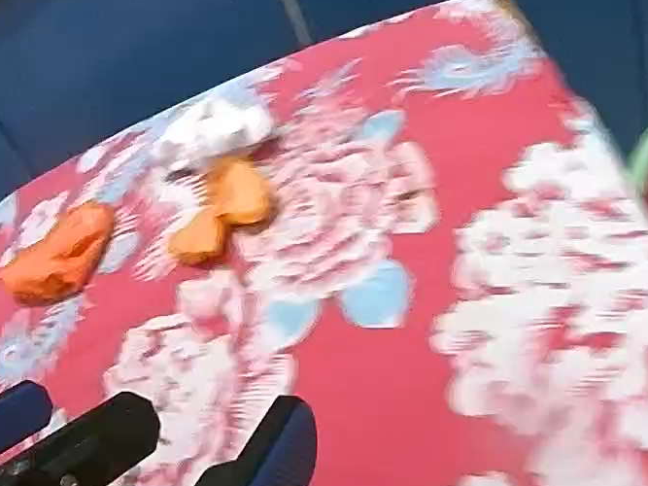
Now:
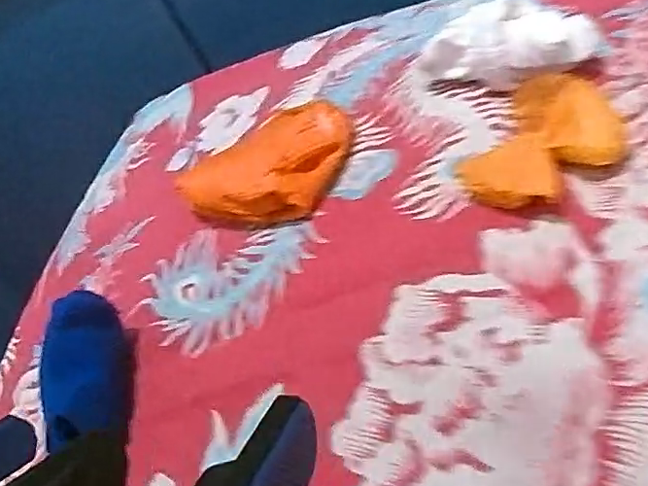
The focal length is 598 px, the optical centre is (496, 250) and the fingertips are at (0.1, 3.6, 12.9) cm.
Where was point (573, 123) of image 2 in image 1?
[232, 195]
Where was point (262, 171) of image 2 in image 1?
[47, 259]
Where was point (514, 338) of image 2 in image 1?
[189, 354]
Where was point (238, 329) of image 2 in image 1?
[39, 377]
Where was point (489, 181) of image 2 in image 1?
[178, 246]
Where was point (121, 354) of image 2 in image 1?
out of view
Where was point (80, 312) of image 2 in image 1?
out of view
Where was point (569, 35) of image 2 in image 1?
[245, 124]
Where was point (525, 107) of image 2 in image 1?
[210, 186]
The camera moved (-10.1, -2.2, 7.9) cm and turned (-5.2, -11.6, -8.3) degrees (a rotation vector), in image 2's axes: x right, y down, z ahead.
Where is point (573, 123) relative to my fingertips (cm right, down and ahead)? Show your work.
In image 1: (232, 195)
Lens distortion: too large to triangulate
Depth by eye ≈ 23.1 cm
Right of the camera = (x − centre x) × depth / focal length = (573 − 496) × 23.1 / 598 = 3.0 cm
Down from the camera = (y − centre y) × depth / focal length = (123 − 250) × 23.1 / 598 = -4.9 cm
Offset = (right, down, depth) − fingertips = (3.0, -4.9, 23.1) − (0.1, 3.6, 12.9) = (2.9, -8.5, 10.2) cm
Between the fingers? no
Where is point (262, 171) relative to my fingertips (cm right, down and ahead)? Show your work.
In image 1: (47, 259)
Lens distortion: too large to triangulate
Depth by eye ≈ 26.4 cm
Right of the camera ≈ -11.0 cm
Down from the camera ≈ -3.7 cm
Offset = (right, down, depth) − fingertips = (-11.0, -3.7, 26.4) − (0.1, 3.6, 12.9) = (-11.1, -7.3, 13.5) cm
Between the fingers? no
